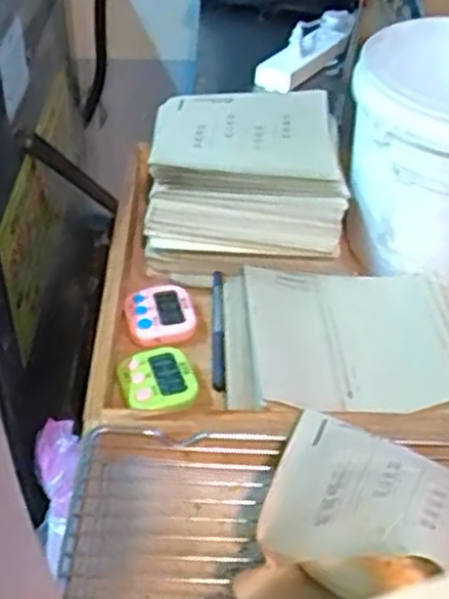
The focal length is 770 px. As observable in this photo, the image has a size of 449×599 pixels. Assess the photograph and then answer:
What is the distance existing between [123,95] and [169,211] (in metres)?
1.163

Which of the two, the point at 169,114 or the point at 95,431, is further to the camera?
the point at 169,114

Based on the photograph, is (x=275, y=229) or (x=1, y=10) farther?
(x=1, y=10)

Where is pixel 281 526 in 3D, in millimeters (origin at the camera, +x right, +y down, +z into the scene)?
(32, 127, 422)

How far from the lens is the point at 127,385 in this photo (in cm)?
61.0

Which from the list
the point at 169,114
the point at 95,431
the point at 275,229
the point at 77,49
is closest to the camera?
the point at 95,431

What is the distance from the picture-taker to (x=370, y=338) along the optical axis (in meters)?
0.632

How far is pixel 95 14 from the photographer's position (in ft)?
5.490

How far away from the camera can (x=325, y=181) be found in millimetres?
713

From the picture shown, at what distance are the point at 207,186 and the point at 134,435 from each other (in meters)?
0.252

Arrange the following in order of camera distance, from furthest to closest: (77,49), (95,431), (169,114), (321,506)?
(77,49), (169,114), (95,431), (321,506)

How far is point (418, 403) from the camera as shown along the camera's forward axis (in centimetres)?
57.8

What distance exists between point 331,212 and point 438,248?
10.2 cm

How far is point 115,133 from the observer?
1.835m

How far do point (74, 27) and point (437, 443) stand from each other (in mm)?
1405

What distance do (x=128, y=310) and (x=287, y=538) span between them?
1.040 feet

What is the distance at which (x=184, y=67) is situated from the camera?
69.03 inches

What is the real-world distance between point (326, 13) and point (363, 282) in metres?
0.679

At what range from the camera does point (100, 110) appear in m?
1.818

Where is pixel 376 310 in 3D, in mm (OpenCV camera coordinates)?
(132, 10, 664)

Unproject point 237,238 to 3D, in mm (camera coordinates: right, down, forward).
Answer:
(12, -55, 694)

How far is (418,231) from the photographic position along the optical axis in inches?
27.33

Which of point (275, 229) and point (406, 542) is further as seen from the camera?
point (275, 229)
